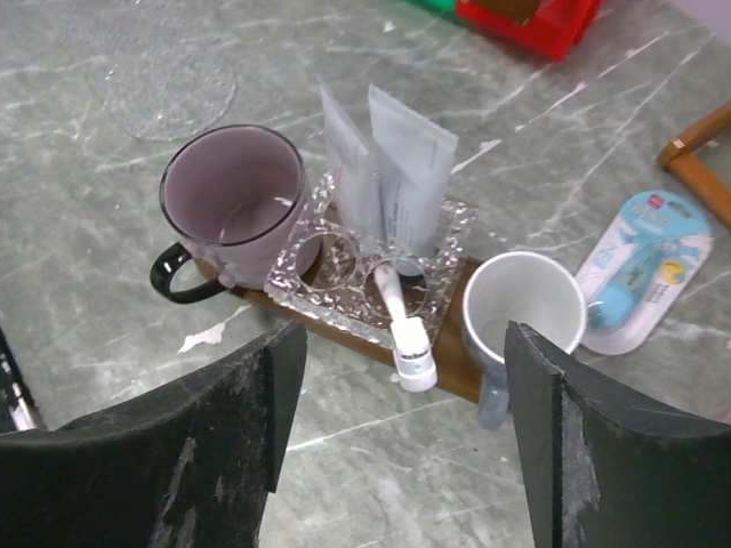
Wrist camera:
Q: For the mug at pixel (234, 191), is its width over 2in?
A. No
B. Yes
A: B
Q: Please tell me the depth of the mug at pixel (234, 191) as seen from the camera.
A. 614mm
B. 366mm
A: B
